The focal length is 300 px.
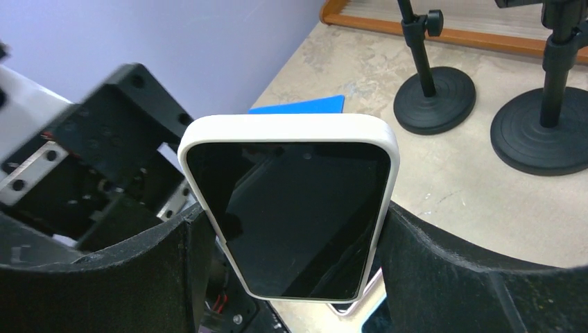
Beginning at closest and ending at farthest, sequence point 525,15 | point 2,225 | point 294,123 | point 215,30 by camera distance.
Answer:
point 294,123 < point 2,225 < point 525,15 < point 215,30

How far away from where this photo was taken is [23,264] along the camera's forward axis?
13.3 centimetres

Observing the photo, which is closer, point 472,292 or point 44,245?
point 472,292

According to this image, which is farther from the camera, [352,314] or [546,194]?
[352,314]

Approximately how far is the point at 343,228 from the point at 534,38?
17.83 inches

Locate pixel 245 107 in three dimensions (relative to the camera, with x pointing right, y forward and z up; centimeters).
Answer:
(-12.6, 70.4, 15.0)

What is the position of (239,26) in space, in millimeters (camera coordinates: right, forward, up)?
(-122, 609, 294)

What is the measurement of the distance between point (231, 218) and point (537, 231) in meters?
0.340

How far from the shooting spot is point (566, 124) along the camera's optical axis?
0.324m

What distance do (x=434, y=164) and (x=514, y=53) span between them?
7.46 inches

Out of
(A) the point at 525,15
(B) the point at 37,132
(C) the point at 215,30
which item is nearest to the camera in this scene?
(B) the point at 37,132

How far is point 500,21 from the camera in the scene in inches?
17.23

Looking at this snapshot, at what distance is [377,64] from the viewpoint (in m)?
0.536

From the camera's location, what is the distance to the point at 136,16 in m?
0.503

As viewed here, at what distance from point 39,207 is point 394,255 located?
18.0 centimetres

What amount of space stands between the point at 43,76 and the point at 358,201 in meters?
0.581

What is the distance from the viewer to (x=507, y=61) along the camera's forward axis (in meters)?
0.409

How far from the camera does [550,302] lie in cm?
4.7

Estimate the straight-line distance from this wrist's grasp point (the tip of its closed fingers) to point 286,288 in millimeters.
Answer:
54

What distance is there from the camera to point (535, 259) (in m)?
0.306

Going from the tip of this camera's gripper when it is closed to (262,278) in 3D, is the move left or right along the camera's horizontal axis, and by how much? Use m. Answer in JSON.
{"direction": "left", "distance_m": 0.019}

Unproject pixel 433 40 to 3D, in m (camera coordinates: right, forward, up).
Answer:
(0.218, 0.487, 0.213)

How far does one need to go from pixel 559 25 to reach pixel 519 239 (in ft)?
0.691

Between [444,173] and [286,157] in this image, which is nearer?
[286,157]

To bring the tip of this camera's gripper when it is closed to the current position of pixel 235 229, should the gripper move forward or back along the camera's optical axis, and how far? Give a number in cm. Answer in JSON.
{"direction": "back", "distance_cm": 2.0}

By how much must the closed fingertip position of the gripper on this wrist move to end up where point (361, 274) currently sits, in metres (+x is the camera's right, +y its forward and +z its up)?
(0.033, 0.001, -0.036)

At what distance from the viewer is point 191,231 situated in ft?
0.346
